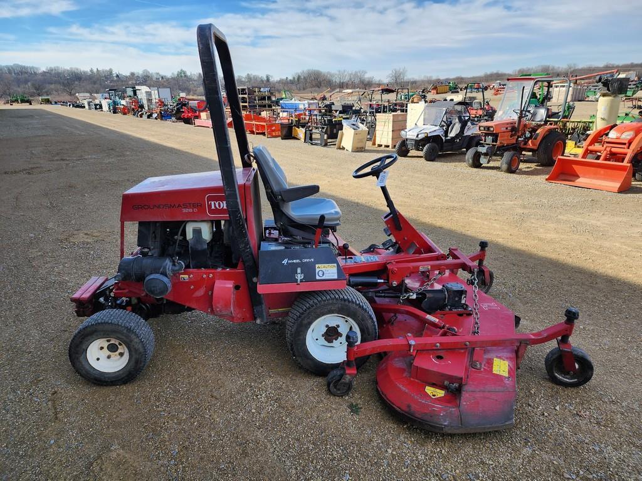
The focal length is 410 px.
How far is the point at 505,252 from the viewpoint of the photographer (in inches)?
200

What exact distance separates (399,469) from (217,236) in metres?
1.89

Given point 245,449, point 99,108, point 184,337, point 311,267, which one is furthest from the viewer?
point 99,108

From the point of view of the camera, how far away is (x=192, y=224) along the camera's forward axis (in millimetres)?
2842

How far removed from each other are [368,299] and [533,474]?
1516 mm

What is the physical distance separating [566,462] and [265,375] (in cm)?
184

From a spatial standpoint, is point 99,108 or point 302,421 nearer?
point 302,421

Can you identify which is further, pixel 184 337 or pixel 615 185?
pixel 615 185

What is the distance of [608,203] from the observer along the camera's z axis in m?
7.02

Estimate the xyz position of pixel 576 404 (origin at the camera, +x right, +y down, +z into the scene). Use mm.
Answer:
(1604, 1029, 2598)

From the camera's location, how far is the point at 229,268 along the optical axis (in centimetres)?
289

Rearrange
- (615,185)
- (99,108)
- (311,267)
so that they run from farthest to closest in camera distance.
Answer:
(99,108) → (615,185) → (311,267)

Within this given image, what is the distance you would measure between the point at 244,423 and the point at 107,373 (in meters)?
1.00

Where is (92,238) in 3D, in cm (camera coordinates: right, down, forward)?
(-313, -2, 567)

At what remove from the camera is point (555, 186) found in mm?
8281

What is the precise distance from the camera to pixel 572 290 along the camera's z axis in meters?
4.11

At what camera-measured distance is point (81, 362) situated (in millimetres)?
2691

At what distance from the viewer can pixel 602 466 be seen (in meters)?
2.16

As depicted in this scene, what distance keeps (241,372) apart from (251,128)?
17.9m

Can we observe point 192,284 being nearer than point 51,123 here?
Yes

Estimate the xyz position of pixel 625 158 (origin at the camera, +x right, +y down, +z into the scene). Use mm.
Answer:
(5907, -1600, 8031)

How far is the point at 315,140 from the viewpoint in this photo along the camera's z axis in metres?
15.6

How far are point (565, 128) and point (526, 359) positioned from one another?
43.5ft
